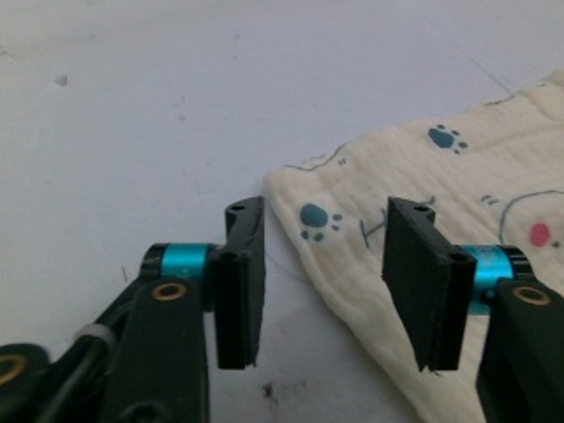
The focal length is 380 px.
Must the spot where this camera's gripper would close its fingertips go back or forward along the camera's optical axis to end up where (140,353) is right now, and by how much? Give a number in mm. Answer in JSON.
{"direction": "back", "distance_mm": 59}

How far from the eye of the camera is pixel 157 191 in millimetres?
142

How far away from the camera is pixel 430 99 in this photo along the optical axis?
7.04 inches

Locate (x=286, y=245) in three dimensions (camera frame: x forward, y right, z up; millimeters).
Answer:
(120, 1, -11)

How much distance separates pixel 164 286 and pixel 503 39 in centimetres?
23.1

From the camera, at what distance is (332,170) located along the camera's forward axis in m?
0.140

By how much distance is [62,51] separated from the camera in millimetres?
183

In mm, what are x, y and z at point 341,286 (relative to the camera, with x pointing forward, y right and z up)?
(105, 16, -21)

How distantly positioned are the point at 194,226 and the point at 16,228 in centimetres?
5.9

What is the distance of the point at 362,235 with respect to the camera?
0.117 meters

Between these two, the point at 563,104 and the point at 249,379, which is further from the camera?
the point at 563,104

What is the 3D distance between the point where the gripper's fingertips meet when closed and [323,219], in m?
0.008

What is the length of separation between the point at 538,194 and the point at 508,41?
121 mm

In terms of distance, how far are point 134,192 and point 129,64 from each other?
0.249 ft

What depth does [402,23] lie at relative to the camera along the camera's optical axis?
0.213 m

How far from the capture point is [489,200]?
134 millimetres

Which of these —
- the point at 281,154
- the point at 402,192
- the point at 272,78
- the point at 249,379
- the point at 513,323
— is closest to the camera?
the point at 513,323

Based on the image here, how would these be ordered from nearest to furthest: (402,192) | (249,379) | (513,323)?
(513,323) → (249,379) → (402,192)

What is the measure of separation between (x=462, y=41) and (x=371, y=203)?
139 millimetres

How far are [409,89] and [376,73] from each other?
1.8 centimetres

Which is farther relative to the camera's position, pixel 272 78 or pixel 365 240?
pixel 272 78

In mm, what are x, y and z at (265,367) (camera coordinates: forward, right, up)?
(110, -5, -45)

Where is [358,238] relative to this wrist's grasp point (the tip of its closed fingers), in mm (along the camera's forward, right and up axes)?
(2, 11, -1)

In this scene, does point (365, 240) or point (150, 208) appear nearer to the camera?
point (365, 240)

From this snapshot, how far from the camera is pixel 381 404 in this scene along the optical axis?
0.350ft

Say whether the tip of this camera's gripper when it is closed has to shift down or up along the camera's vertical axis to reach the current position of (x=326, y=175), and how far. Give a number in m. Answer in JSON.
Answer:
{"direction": "up", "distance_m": 0.021}

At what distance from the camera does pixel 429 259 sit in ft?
0.248
